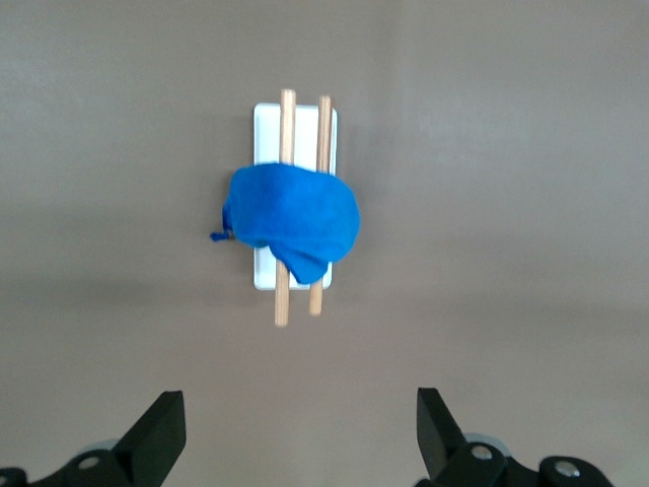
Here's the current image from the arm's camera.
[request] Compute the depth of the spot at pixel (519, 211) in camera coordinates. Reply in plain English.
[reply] The spot at pixel (519, 211) lies at roughly 582 mm from the camera.
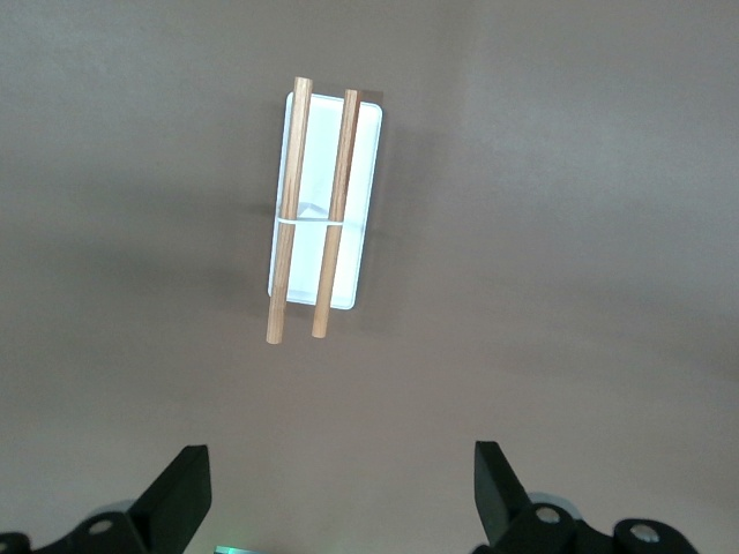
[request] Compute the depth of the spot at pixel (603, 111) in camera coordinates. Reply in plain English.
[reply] The spot at pixel (603, 111) lies at roughly 499 mm from the camera.
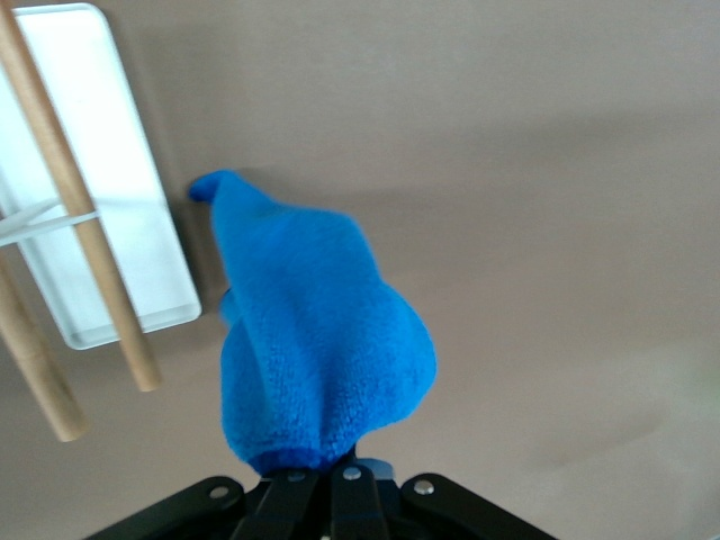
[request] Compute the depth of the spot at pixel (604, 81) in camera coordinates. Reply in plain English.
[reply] The spot at pixel (604, 81) lies at roughly 432 mm from the camera.
